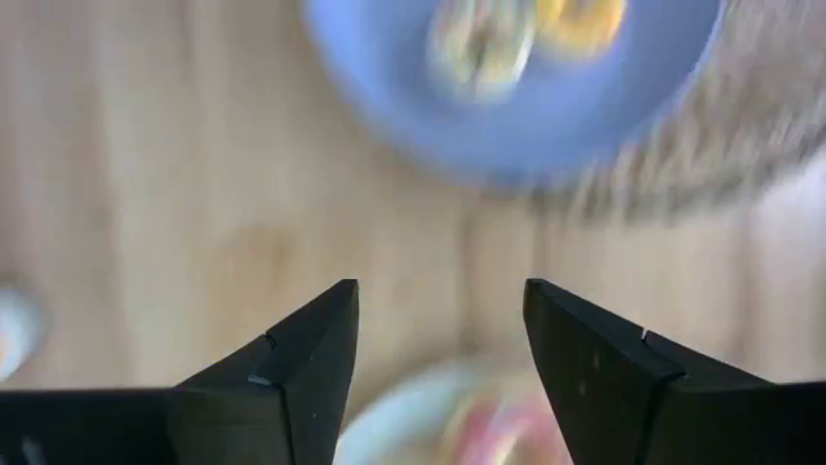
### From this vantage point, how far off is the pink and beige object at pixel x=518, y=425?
about 0.205 m

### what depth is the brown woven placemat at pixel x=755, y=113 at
about 0.228 m

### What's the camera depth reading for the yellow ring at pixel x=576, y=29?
about 0.192 m

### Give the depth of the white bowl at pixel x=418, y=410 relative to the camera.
about 0.217 m

